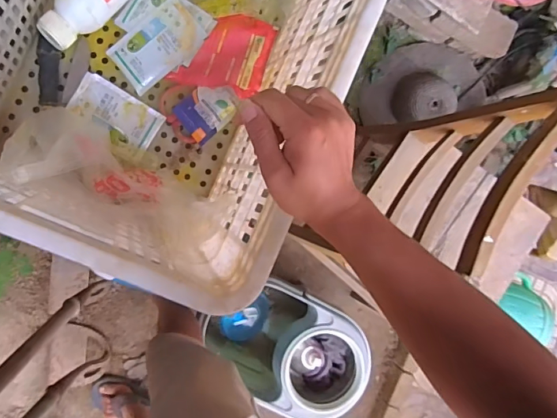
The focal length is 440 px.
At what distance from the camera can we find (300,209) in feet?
1.228

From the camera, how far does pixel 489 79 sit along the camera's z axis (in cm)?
162.7

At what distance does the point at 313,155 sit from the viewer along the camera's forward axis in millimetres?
353

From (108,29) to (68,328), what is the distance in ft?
3.471

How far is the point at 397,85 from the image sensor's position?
147.7 centimetres

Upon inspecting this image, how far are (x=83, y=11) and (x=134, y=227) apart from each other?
0.281 metres

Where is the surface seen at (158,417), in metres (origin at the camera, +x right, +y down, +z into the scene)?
(-0.189, 0.316, 0.699)

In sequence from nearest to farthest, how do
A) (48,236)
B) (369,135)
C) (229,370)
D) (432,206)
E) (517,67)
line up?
1. (48,236)
2. (229,370)
3. (432,206)
4. (369,135)
5. (517,67)

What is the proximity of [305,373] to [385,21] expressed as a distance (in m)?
1.105

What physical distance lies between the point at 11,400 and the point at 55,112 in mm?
1100

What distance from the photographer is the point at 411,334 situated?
0.397m

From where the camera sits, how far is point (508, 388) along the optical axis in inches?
14.80

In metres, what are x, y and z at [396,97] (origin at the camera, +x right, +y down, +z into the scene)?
(0.369, -0.367, 1.488)

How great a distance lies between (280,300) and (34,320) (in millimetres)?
714

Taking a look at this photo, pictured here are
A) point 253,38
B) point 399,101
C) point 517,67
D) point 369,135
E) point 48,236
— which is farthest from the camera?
point 517,67

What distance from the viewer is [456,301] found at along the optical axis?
0.379 m

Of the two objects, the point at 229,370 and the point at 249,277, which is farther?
the point at 229,370

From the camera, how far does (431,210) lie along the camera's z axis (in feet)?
2.644

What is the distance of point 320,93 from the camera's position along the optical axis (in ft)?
1.289

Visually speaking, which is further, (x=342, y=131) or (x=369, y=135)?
(x=369, y=135)

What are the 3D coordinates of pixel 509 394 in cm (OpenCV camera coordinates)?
(16.1, 13.0, 37.6)

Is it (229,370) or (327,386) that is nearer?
(229,370)

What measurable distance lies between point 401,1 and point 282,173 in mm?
1285
